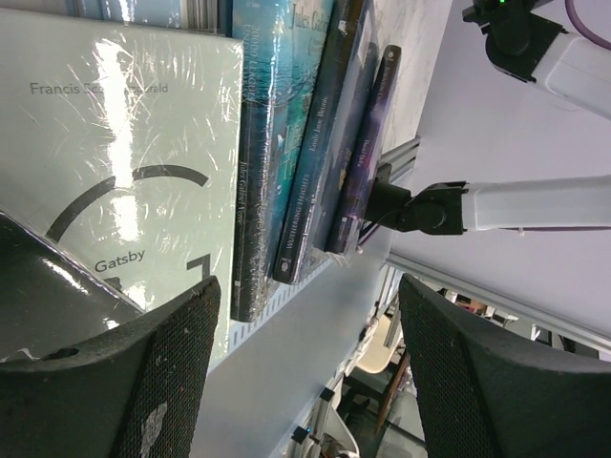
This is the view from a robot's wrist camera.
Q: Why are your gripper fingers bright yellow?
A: They aren't yellow; my gripper fingers are black.
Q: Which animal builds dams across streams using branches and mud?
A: A beaver
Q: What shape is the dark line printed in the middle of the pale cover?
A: It is a curved arc.
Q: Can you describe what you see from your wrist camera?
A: Several plastic-wrapped books are lined up beside a pale-covered one in front of my dark gripper fingers, with white and black robot arm parts to the right.
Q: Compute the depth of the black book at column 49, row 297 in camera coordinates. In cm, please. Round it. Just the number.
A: 14
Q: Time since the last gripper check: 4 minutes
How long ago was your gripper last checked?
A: 4 minutes ago
